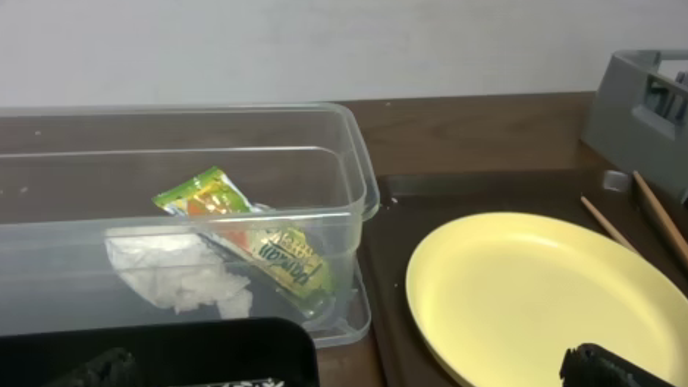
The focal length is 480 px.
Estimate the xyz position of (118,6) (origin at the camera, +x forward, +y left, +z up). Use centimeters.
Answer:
(50.4, 23.7, 19.6)

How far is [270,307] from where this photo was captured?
0.275 m

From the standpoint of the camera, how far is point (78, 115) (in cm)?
31.8

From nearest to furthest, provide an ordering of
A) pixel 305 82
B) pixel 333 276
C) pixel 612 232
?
pixel 333 276 → pixel 612 232 → pixel 305 82

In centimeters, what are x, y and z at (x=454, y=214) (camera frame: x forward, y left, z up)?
(40.9, -9.4, -1.9)

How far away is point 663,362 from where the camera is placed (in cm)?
28.2

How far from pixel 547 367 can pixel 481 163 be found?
0.838 feet

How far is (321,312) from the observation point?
0.286 metres

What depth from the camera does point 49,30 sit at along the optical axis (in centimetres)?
50.3

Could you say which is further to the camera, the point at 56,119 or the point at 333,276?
the point at 56,119

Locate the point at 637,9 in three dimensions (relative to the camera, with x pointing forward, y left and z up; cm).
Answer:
(62.7, -38.8, 24.4)

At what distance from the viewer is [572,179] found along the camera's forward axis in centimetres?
45.3

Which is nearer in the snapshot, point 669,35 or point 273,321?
point 273,321

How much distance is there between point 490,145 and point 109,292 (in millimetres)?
411

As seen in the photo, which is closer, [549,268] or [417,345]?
[417,345]

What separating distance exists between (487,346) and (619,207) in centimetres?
22.4

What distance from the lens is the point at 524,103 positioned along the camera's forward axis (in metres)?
0.633

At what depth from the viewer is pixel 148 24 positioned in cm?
52.0

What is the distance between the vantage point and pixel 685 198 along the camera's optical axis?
413mm

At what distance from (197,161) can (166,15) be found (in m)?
0.257

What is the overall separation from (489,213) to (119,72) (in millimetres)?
429

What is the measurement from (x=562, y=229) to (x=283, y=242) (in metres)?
0.237

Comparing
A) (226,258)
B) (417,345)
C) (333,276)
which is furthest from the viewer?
(417,345)
